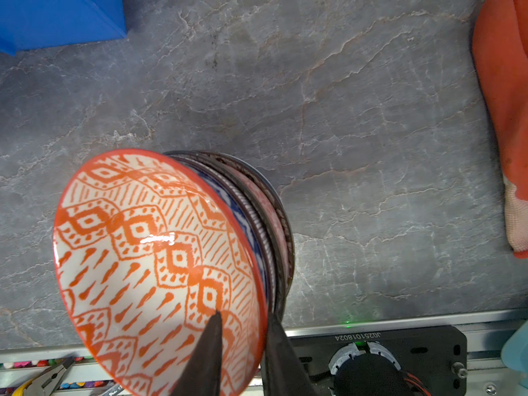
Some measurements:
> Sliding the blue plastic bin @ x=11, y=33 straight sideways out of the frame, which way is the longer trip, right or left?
right
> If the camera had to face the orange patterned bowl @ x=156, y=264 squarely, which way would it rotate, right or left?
left
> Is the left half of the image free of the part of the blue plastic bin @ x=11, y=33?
no
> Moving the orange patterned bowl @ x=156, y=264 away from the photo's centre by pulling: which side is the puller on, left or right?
left
